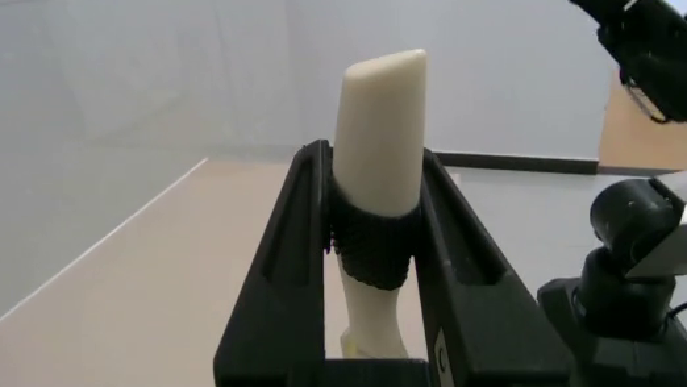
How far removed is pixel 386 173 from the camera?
0.088 meters

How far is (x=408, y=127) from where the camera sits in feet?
0.275

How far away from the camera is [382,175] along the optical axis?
0.290 ft

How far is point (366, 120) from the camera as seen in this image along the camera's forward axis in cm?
8.2

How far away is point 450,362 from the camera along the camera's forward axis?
0.070m

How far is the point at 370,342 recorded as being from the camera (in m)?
0.121
